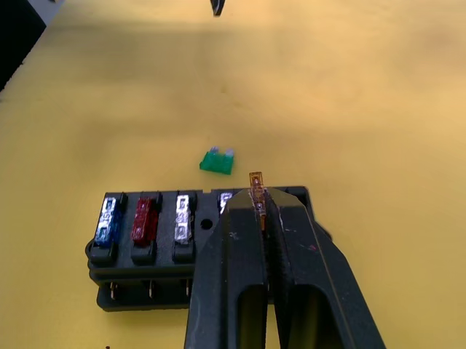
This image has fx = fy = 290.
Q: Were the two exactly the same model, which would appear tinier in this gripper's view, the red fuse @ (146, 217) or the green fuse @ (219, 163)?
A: the green fuse
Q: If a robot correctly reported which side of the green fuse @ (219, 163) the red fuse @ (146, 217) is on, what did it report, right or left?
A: left
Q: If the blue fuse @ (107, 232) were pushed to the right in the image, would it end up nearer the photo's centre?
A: yes
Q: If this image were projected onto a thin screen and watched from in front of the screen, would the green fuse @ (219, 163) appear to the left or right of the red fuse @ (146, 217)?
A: right
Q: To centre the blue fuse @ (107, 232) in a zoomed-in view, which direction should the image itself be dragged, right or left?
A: right
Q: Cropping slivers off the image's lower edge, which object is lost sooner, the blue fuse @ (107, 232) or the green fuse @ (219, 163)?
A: the blue fuse
